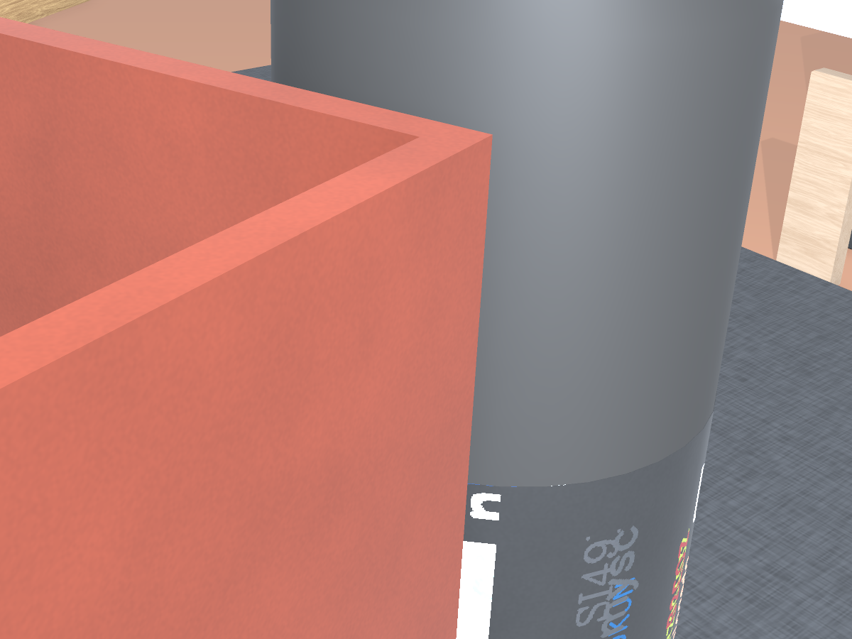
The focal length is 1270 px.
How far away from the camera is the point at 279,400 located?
152mm

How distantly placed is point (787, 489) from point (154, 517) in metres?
0.403

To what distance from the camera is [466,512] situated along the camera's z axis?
0.720 ft

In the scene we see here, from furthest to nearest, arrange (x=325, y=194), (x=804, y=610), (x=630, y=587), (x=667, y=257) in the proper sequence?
(x=804, y=610) → (x=630, y=587) → (x=667, y=257) → (x=325, y=194)

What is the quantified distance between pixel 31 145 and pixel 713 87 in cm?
11.6

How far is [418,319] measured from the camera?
177mm

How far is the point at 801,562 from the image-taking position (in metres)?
0.457

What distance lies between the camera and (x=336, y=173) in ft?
0.618

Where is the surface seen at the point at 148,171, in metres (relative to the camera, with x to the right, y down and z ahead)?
(-0.046, -0.024, 0.209)

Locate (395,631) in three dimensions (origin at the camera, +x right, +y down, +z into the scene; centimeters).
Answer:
(-0.5, 4.9, 19.9)

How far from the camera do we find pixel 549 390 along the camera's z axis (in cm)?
20.8

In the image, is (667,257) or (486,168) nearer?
(486,168)

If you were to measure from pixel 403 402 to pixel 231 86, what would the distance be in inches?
2.22

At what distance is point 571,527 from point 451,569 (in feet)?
0.080

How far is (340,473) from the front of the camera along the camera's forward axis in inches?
6.67

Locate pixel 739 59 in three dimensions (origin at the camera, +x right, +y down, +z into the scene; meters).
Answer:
(0.048, -0.040, 0.197)

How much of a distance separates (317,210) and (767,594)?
1.097 feet

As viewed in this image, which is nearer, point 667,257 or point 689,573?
point 667,257

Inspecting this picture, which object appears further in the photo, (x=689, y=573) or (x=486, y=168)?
(x=689, y=573)

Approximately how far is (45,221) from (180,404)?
0.346 ft

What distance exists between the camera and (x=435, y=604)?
0.688 ft

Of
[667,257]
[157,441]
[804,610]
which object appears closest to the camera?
[157,441]

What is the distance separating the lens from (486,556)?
223mm
